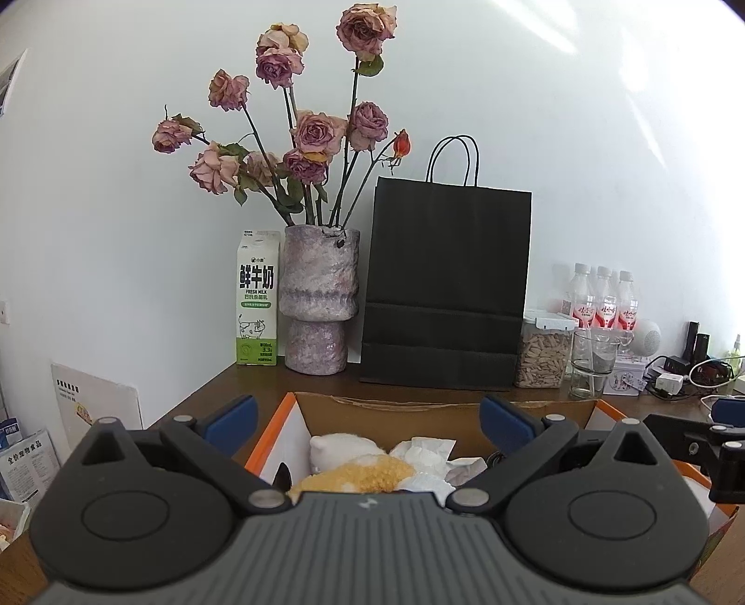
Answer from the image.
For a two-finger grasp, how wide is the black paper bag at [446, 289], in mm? around 248 millimetres
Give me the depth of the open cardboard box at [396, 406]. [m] around 0.310 metres
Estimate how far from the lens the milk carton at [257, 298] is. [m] around 0.559 metres
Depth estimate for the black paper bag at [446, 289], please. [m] around 0.524 metres
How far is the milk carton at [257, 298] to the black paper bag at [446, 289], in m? around 0.306 metres
